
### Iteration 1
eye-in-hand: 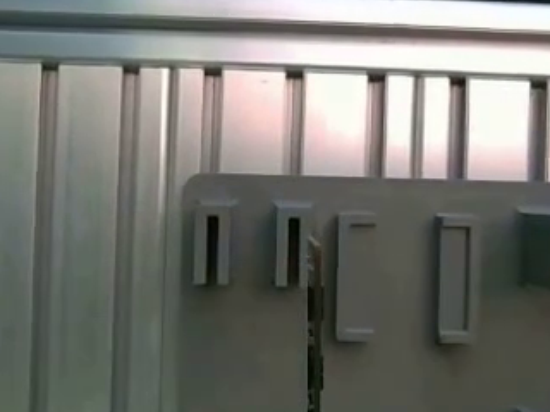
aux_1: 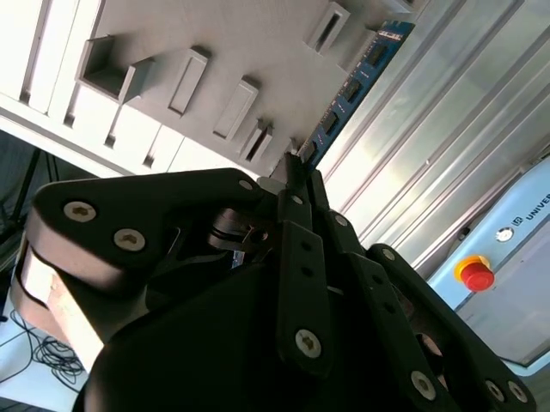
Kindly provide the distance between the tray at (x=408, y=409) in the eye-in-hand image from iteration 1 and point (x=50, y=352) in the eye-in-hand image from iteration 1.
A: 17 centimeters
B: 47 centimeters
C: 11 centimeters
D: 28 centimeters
A

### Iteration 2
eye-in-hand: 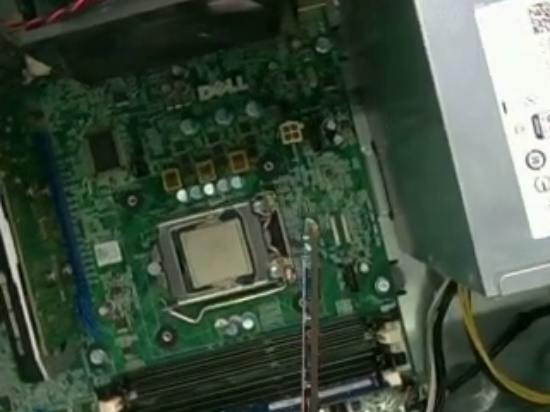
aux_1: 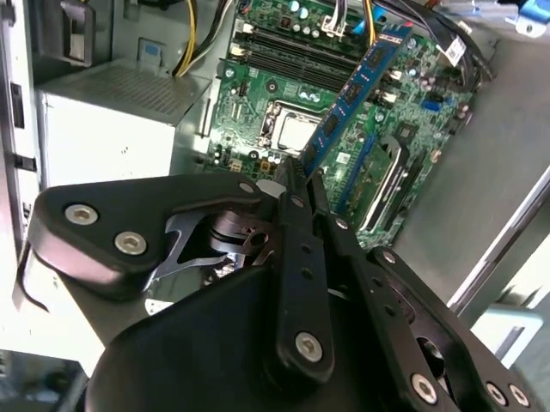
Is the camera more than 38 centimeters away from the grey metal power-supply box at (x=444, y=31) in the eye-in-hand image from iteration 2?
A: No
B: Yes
A
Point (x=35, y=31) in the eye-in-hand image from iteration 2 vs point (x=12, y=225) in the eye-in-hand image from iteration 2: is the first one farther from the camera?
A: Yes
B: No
B

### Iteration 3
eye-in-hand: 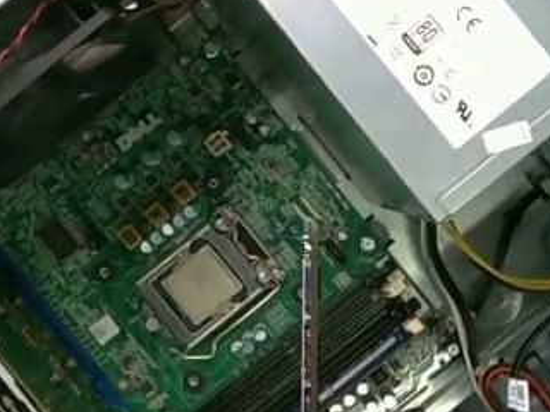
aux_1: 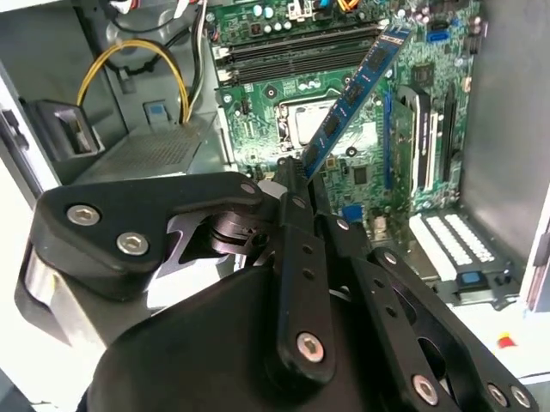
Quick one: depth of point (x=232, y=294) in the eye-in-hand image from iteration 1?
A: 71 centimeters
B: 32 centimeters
B
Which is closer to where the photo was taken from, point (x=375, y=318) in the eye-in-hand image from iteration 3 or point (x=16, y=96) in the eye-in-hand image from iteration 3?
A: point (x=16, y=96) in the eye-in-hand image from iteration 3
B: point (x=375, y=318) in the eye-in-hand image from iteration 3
A
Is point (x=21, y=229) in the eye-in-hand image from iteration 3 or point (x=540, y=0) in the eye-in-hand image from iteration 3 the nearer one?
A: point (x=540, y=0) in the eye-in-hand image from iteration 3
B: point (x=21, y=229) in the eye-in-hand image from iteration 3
A
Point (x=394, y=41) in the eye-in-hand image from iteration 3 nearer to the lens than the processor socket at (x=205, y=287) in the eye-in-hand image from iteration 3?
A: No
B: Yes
B
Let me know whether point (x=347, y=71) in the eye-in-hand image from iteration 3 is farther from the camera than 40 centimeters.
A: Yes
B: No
B
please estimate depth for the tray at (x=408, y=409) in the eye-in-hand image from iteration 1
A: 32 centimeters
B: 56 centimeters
A
